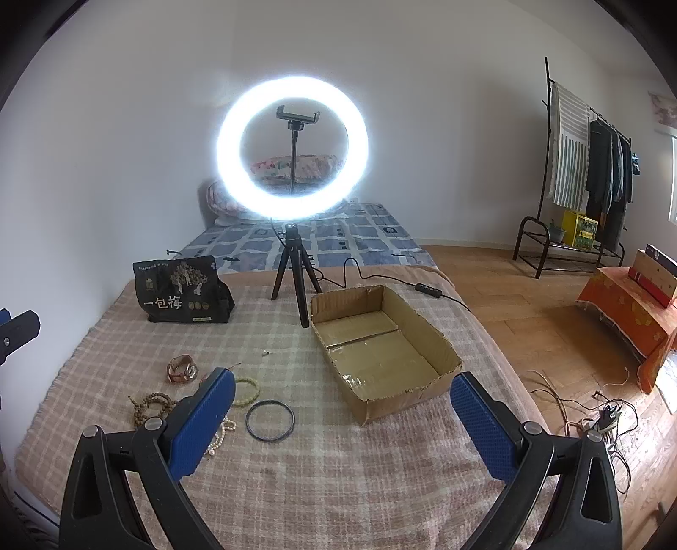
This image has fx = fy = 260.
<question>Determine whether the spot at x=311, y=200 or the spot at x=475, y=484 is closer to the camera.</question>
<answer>the spot at x=475, y=484</answer>
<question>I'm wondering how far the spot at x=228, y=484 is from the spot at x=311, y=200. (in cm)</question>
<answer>about 46.4 cm</answer>
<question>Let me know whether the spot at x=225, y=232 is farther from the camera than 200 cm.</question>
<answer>nope</answer>
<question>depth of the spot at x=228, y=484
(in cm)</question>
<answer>about 23.3 cm</answer>
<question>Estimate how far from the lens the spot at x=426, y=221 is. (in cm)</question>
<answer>about 180.5 cm</answer>
